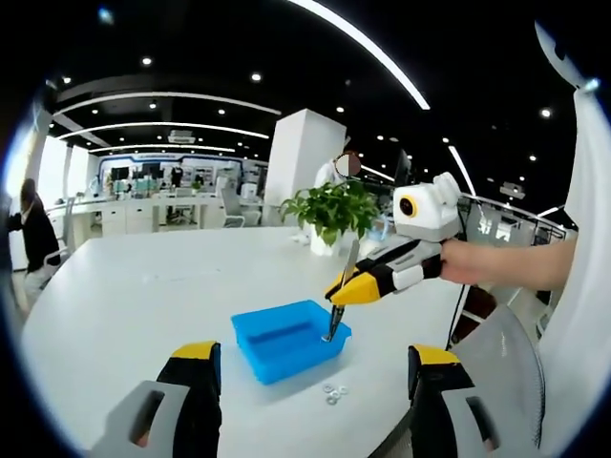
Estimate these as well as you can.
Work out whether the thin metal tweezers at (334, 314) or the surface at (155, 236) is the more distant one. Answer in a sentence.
I'd go with the surface at (155, 236).
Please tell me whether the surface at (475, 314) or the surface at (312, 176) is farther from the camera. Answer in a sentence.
The surface at (312, 176) lies farther out.
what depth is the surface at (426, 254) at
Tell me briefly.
Roughly 19.2cm from the viewpoint.
